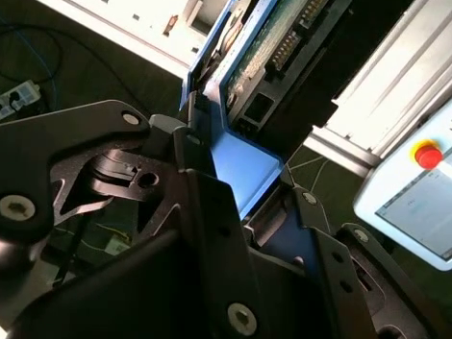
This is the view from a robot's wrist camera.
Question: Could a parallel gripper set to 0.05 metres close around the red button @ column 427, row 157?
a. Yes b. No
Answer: a.

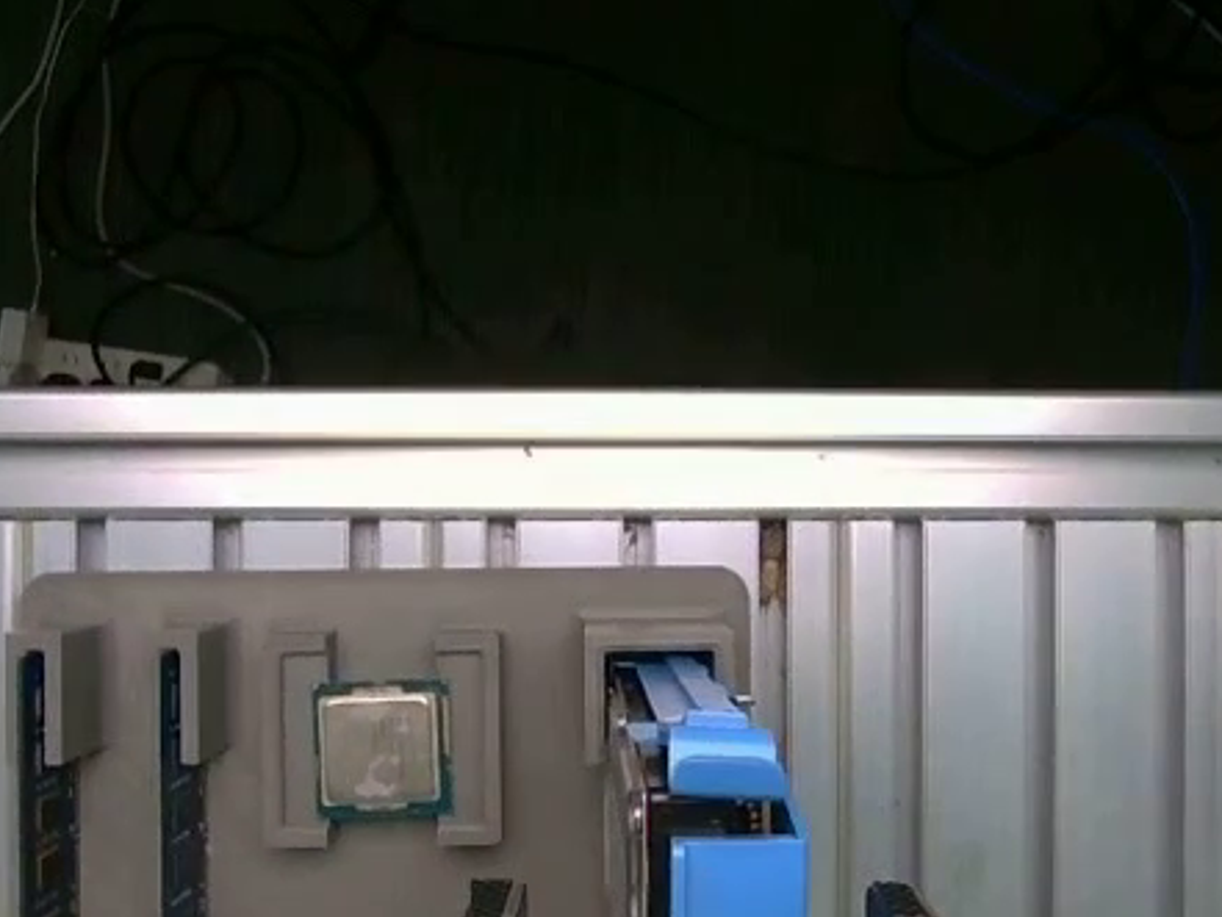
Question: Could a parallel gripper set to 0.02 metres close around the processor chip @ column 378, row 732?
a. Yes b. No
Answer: b.

